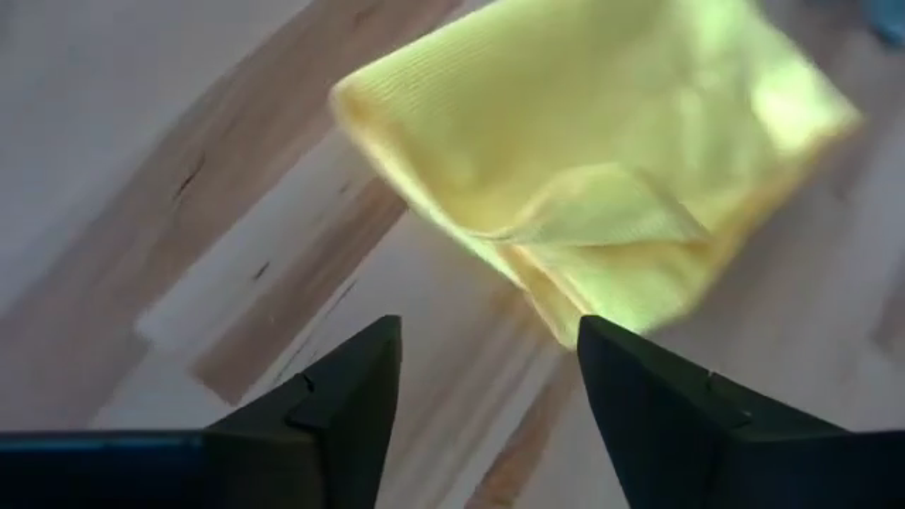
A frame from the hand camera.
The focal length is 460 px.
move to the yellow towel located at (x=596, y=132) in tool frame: 0.05 metres to the right, 0.04 metres up, 0.11 metres forward.
